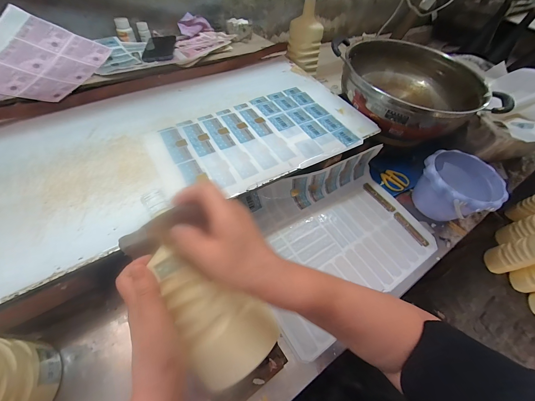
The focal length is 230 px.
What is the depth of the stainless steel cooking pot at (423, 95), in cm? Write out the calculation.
Opposite edges: (341, 88), (515, 102)
Physical size ≈ 43.9 cm
Size in the image = √((515 - 341)² + (102 - 88)²) = 175 px
Distance = focal length · physical size / size in the image = 230 · 43.9 / 175 = 57.7 cm
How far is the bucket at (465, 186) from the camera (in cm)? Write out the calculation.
Opposite edges: (411, 193), (508, 193)
Physical size ≈ 22.4 cm
Size in the image = 508 - 411 = 97 px
Distance = focal length · physical size / size in the image = 230 · 22.4 / 97 = 53.1 cm
